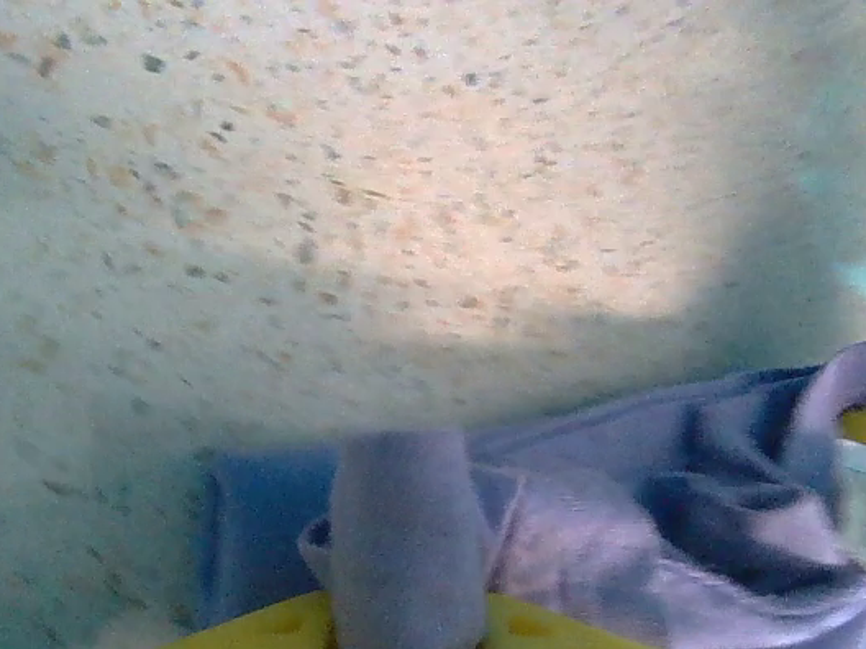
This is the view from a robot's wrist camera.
Measured along the approach axis, the fingertips are short of the cloth at [665, 517] by 7 cm.
The cloth at [665, 517] lies to the gripper's right.
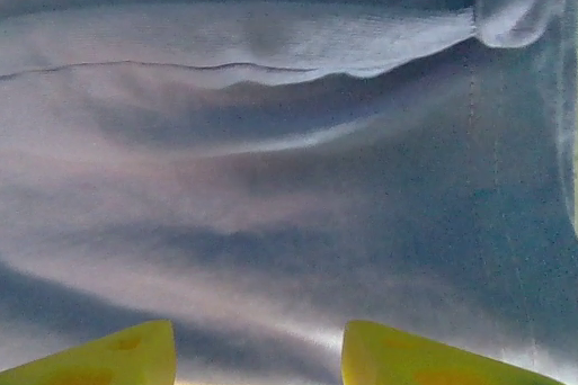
Measured along the approach axis, the fingertips are short of the teal garment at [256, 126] by 5 cm.
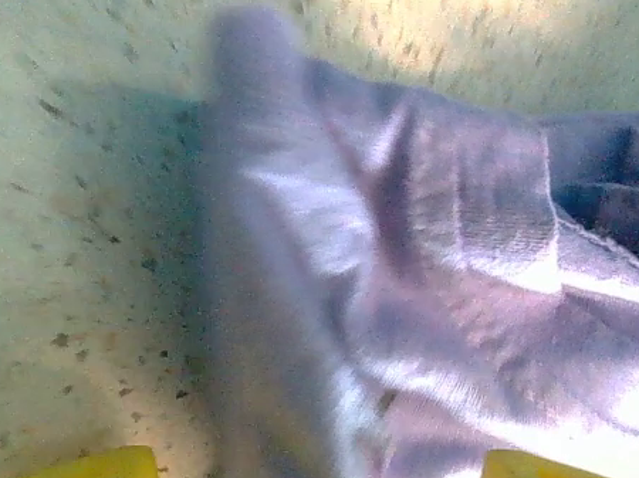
Measured along the approach axis, the fingertips are short of the fabric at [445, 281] by 5 cm.
